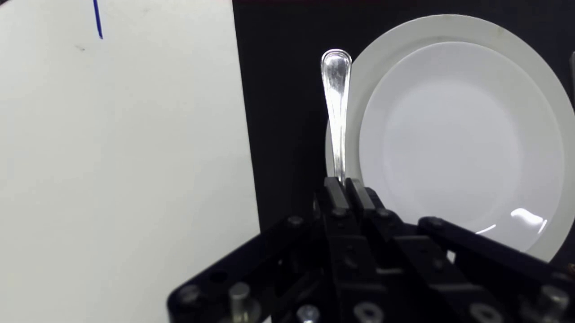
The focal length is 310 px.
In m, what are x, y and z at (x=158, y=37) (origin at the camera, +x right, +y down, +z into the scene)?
(-0.098, -0.098, 0.242)

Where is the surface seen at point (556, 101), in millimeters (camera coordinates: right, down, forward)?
(249, -55, 280)

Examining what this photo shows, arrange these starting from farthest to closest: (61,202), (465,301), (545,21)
1. (545,21)
2. (61,202)
3. (465,301)

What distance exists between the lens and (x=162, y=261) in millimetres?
235

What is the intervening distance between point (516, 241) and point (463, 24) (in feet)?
0.633

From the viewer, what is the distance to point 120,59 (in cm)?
23.7

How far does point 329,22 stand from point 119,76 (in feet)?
0.578

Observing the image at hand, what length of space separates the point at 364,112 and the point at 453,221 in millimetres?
122

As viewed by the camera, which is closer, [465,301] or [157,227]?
[465,301]

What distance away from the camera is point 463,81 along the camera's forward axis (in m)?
0.272

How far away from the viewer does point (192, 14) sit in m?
0.247

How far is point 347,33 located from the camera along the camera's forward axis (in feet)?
0.878

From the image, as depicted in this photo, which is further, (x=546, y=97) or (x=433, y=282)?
(x=546, y=97)

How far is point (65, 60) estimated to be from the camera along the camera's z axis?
0.231 m

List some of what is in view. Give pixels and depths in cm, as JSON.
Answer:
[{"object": "silver fork handle", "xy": [337, 99], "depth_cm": 18.5}]

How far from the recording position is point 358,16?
270mm

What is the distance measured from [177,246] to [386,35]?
0.786 feet

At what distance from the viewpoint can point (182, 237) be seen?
23.8 cm
